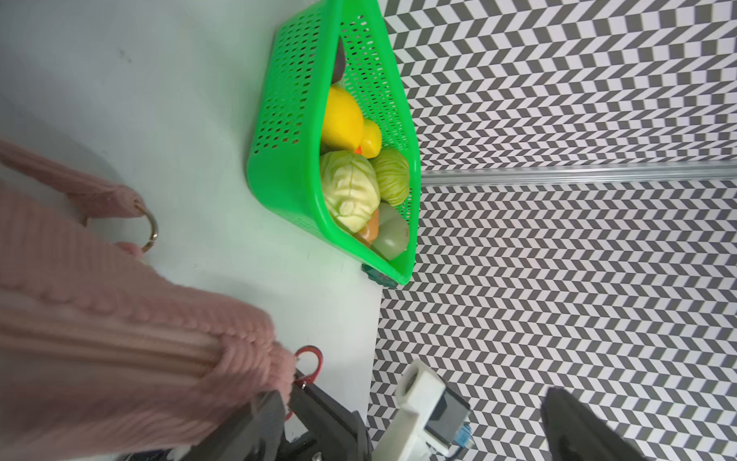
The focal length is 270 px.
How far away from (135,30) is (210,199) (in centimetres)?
10.7

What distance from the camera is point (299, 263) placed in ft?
1.135

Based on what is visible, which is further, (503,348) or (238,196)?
(503,348)

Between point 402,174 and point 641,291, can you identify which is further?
point 641,291

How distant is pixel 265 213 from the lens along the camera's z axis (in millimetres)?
286

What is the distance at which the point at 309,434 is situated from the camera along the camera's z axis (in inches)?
7.04

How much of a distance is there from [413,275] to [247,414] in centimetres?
68.2

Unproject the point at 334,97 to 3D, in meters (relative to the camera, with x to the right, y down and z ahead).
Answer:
(-0.034, -0.132, 0.295)

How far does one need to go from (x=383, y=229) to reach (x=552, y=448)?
0.332 meters

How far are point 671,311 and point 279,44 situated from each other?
85.4 cm

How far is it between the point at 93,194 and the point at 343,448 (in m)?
0.201

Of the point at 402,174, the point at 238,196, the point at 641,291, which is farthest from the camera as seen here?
the point at 641,291

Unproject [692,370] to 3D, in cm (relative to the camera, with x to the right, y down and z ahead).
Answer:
(66.3, 26.7, 48.5)

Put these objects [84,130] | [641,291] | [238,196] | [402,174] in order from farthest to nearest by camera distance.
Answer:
[641,291]
[402,174]
[238,196]
[84,130]

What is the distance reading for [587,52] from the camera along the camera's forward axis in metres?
0.385

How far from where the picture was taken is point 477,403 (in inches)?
23.74

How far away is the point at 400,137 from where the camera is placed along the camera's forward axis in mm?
435

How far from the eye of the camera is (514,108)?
51.1 cm

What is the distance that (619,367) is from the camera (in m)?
0.529

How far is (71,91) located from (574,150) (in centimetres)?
78.4

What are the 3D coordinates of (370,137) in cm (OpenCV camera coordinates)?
(0.5, -11.6, 36.6)

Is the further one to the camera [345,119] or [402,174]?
[402,174]

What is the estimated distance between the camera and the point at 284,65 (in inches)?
10.34
